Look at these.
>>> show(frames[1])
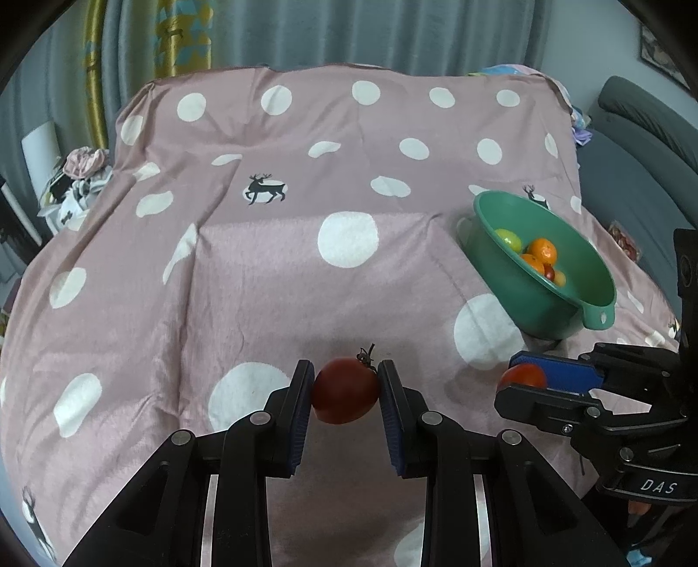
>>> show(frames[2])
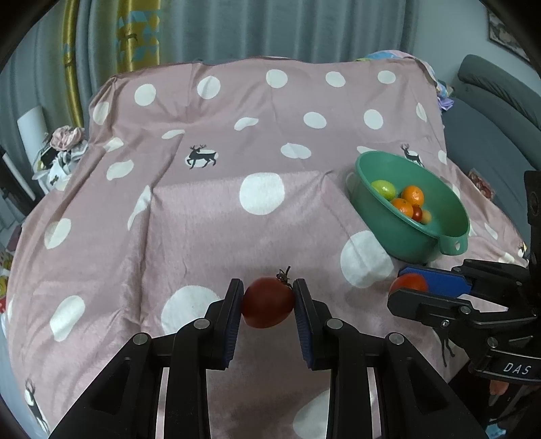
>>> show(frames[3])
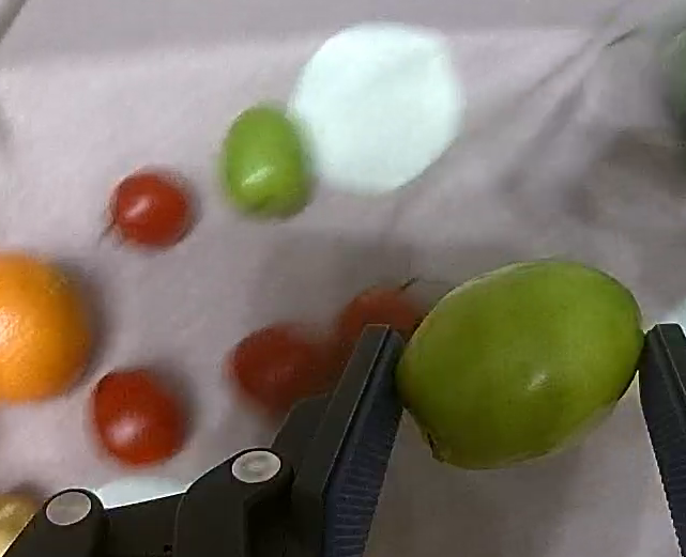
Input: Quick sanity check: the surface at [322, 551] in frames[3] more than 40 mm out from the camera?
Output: Yes
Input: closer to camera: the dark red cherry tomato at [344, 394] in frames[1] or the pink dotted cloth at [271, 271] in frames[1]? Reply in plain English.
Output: The dark red cherry tomato is in front.
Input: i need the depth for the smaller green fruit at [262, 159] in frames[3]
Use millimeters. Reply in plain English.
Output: 222 mm or so.
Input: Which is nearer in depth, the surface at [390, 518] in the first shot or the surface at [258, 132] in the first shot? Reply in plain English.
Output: Going with the surface at [390, 518] in the first shot.
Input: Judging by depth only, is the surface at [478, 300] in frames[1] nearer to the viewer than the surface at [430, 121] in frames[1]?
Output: Yes
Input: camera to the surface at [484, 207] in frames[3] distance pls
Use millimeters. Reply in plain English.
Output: It's 241 mm away.
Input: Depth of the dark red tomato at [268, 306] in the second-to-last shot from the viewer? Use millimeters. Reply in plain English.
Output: It's about 103 mm away.
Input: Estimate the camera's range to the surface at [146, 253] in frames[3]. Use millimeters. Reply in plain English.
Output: I'd say 229 mm.
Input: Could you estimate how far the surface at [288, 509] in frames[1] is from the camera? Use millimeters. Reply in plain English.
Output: It's about 125 mm away.
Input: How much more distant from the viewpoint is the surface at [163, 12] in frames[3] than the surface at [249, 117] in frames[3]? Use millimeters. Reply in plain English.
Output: It's 57 mm farther away.
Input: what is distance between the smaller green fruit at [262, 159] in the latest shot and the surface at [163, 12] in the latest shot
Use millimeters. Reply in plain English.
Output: roughly 118 mm
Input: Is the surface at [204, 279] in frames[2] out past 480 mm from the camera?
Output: No
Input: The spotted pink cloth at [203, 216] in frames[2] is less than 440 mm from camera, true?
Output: Yes
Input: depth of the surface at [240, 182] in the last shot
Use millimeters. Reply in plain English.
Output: Around 223 mm.
